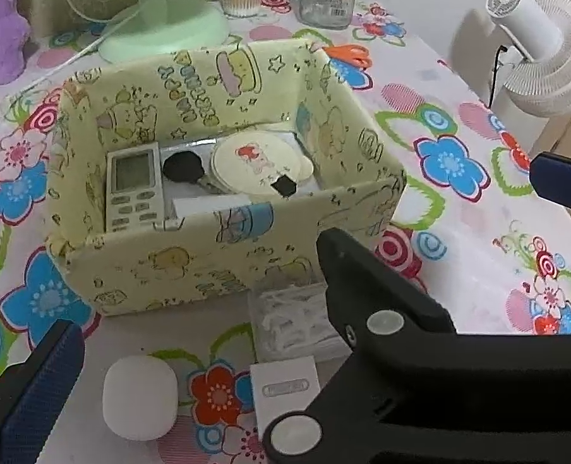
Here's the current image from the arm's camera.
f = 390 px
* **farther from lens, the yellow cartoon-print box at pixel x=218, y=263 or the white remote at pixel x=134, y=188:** the white remote
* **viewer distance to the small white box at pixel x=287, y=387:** 21.0 cm
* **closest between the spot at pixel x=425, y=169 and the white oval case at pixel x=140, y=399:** the white oval case at pixel x=140, y=399
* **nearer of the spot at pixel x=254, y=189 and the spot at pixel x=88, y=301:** the spot at pixel x=88, y=301
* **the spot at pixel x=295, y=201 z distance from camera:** 18.8 cm
